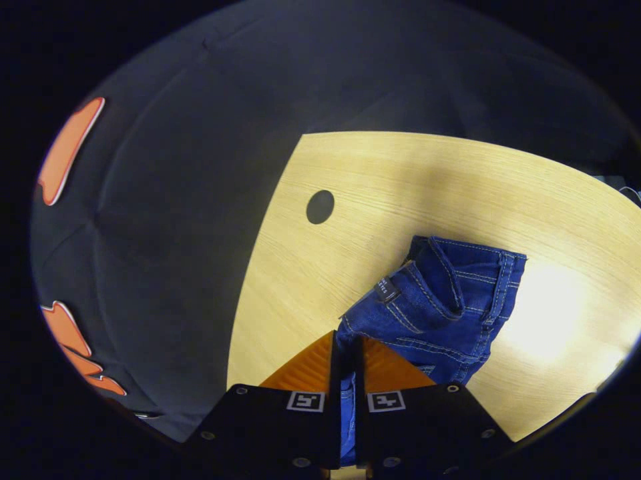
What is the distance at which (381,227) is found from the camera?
22.8 cm

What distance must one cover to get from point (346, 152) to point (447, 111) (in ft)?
1.179

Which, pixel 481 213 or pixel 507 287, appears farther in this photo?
pixel 481 213

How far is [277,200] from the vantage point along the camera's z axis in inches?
15.49

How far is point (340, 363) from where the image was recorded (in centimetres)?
9.9

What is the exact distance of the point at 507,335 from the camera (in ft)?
0.362

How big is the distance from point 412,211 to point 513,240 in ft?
0.355

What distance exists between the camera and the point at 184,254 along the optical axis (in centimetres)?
29.0

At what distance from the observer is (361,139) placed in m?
0.283

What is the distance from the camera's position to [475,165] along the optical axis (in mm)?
161

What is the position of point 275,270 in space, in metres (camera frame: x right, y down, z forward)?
(-0.077, 0.057, 0.352)

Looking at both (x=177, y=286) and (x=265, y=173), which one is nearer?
(x=177, y=286)

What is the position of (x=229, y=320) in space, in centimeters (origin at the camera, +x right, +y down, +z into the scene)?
(-20.4, 19.6, 40.8)

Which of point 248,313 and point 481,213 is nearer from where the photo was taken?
point 481,213

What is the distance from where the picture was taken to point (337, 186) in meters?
0.293

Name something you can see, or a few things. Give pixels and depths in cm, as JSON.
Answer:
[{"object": "jeans", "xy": [449, 300], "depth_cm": 14.1}]

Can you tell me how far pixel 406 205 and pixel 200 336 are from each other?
0.451 metres

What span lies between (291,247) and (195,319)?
250 mm
